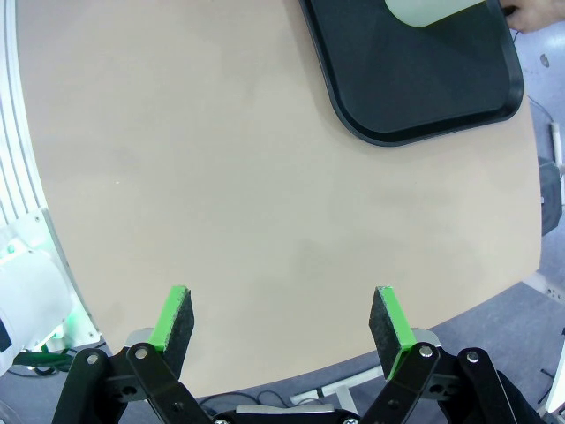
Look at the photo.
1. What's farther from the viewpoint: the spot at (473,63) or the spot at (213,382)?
the spot at (213,382)
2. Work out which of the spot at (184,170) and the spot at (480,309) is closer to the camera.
the spot at (184,170)
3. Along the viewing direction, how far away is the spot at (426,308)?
approx. 36.5 centimeters
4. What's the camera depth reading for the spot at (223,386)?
approx. 35.7 centimeters
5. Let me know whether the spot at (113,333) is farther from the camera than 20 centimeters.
yes
